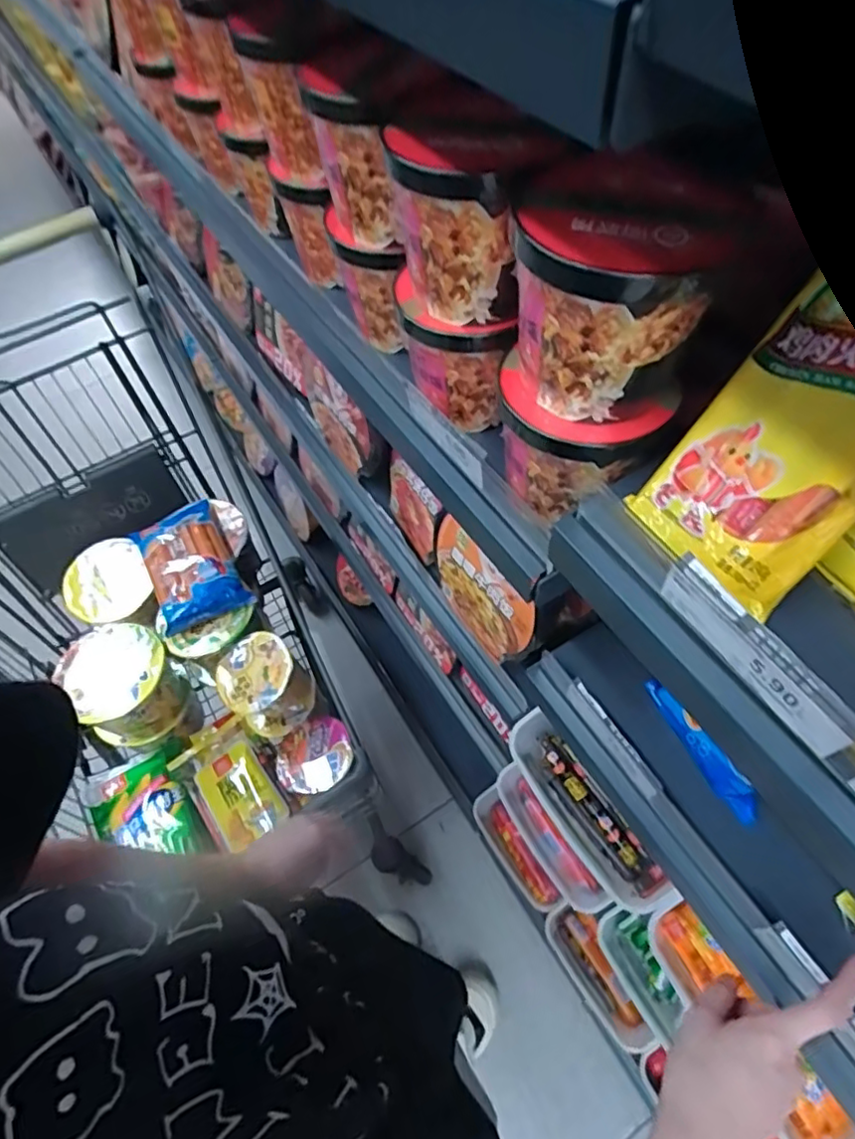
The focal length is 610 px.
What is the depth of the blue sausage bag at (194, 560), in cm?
85.1
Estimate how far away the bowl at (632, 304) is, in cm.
32.3
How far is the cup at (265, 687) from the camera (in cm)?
83.2
